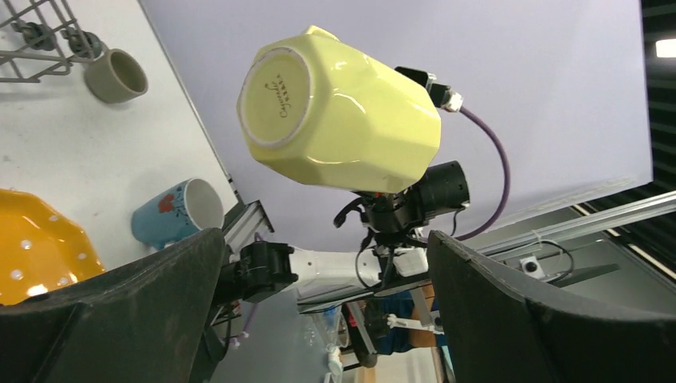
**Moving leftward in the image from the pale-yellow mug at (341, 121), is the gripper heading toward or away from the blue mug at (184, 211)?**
Toward

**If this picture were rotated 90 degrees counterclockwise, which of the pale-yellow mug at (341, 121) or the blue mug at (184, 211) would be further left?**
The pale-yellow mug

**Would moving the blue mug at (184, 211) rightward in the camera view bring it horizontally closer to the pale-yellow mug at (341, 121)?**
Yes

